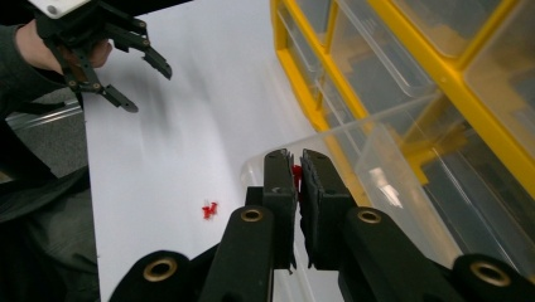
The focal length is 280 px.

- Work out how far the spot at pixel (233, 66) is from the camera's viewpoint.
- Somewhere near 438 millimetres.
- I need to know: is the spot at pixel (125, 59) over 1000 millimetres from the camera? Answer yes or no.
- no
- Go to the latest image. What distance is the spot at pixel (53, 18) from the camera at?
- Somewhere near 263 millimetres.
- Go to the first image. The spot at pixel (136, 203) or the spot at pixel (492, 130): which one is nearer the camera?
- Looks like the spot at pixel (492, 130).
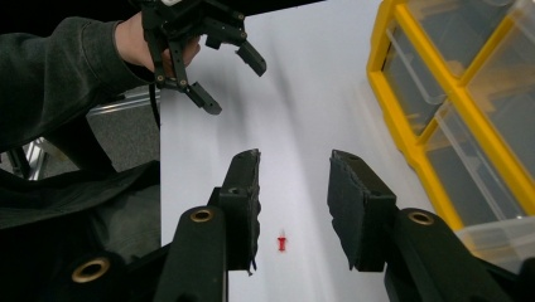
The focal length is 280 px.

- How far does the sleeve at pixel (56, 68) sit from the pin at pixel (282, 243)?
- About 337 millimetres apart.
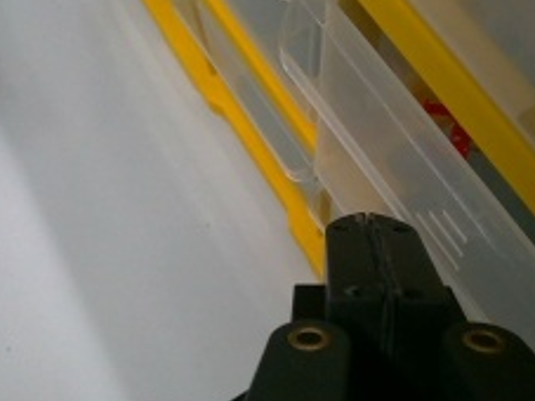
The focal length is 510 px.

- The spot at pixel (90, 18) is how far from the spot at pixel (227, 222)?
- Estimated: 189 millimetres.
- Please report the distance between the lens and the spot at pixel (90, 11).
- Around 383 millimetres.
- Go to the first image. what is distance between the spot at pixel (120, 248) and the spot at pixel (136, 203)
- They're about 55 millimetres apart.
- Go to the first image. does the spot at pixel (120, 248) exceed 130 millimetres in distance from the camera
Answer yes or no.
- yes
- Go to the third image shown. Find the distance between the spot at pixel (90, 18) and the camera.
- It's about 380 millimetres away.
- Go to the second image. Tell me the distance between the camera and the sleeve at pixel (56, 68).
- Somewhere near 327 millimetres.
